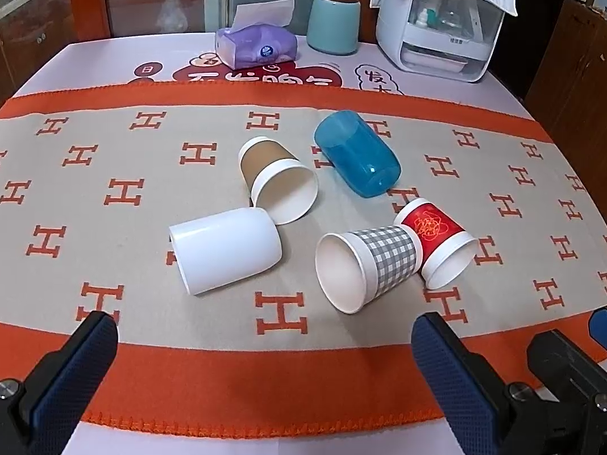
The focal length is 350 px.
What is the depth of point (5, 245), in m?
0.338
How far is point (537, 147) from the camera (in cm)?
52.7
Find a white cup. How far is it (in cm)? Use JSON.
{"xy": [225, 247], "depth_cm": 29.6}
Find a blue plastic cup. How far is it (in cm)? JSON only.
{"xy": [361, 158], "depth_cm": 39.0}
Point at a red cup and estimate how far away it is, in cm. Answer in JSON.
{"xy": [449, 247], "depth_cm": 28.8}
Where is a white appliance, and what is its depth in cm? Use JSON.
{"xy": [443, 1], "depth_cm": 54.4}
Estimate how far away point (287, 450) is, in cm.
23.2
